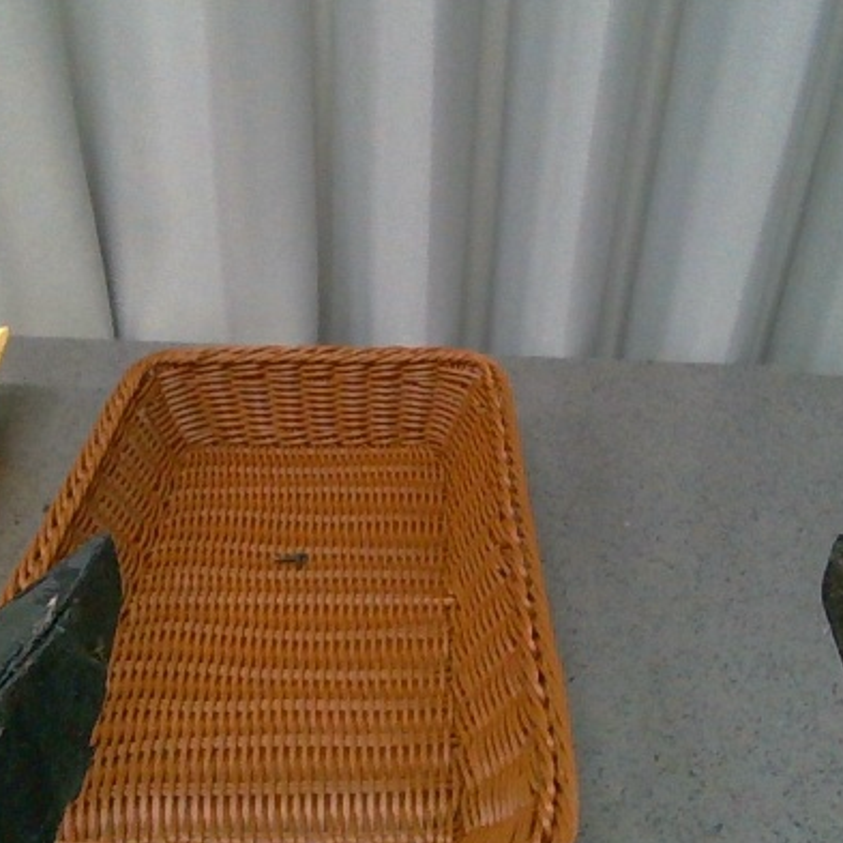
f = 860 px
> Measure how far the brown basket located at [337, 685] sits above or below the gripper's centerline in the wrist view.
Down: 26.3 centimeters.
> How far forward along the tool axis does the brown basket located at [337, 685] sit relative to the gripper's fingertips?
19.7 centimeters.
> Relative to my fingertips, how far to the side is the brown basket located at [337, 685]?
Left: 3.1 centimeters.
